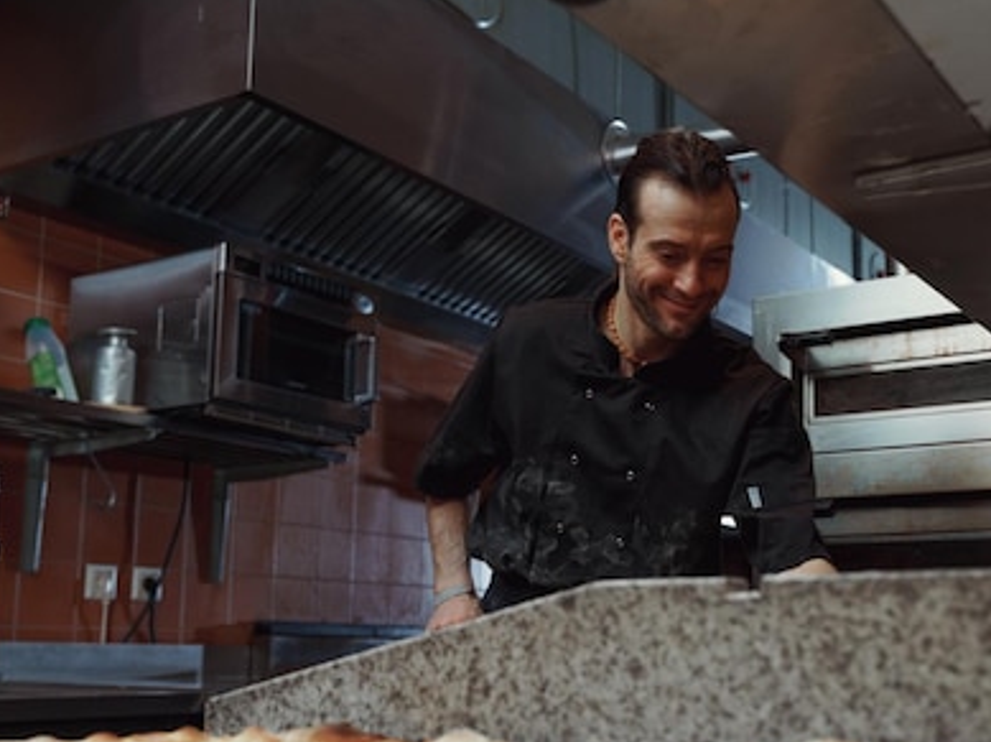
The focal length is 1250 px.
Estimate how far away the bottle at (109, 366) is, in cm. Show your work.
Opposite edges: (116, 326), (111, 406)
Actual size ≈ 21.2 cm
Size in pixels = √((116 - 111)² + (406 - 326)²) = 80 px
Depth = focal length × actual size / size in pixels = 1250 × 21.2 / 80 = 331.2 cm
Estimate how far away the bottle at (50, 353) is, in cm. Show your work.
Opposite edges: (35, 316), (57, 398)
Actual size ≈ 22.2 cm
Size in pixels = √((57 - 35)² + (398 - 316)²) = 85 px
Depth = focal length × actual size / size in pixels = 1250 × 22.2 / 85 = 326.5 cm
